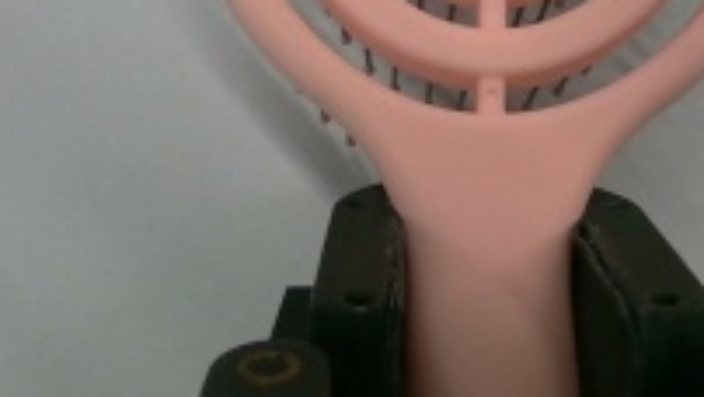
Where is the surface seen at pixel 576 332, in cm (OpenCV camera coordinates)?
(2.3, 1.4, 7.5)

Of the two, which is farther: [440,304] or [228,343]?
[228,343]

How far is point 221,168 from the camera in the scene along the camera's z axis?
0.115m

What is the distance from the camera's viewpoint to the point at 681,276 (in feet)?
0.221

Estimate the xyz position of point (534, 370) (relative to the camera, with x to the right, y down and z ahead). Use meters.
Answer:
(0.018, 0.017, 0.074)

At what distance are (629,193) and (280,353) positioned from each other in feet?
0.223

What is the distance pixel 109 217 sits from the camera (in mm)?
115

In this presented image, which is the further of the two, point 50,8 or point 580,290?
point 50,8

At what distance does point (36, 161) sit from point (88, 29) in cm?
2.2

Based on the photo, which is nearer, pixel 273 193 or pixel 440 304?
pixel 440 304

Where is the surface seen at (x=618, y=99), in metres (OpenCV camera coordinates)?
(0.026, -0.010, 0.072)

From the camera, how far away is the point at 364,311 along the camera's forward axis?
65 millimetres

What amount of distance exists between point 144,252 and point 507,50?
0.066 metres

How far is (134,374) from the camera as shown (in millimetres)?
111

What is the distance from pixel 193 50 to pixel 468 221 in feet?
0.204

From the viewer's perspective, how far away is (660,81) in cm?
7.2

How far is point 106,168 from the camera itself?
0.116 metres

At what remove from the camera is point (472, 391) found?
0.074 m

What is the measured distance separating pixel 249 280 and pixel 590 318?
0.056 meters

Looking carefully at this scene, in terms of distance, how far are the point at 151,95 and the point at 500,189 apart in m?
0.065

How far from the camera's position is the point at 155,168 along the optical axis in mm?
116
